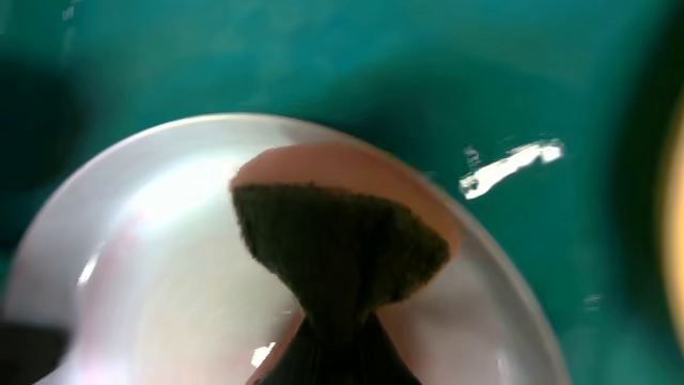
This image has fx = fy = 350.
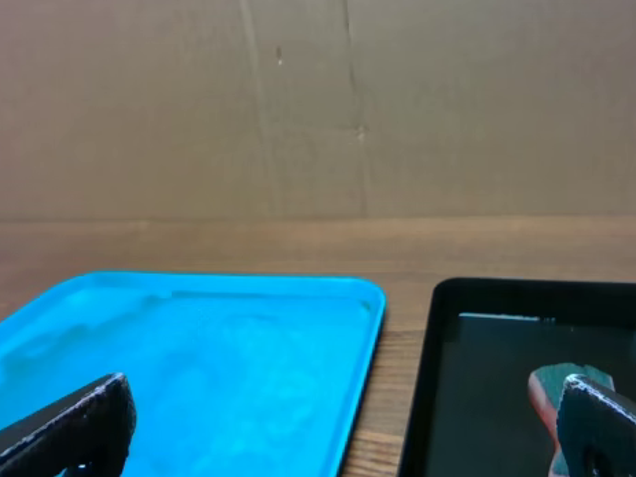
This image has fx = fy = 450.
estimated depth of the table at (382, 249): 560 millimetres
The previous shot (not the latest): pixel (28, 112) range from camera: 139 millimetres
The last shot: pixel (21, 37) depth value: 720 millimetres
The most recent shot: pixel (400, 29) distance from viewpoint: 539 millimetres
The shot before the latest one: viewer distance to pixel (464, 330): 108 millimetres
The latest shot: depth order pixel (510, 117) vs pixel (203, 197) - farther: Pixel (203, 197)
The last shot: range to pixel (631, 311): 346 millimetres
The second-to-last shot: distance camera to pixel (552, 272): 103 millimetres
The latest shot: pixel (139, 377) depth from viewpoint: 402 millimetres
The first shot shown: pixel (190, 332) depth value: 130 millimetres
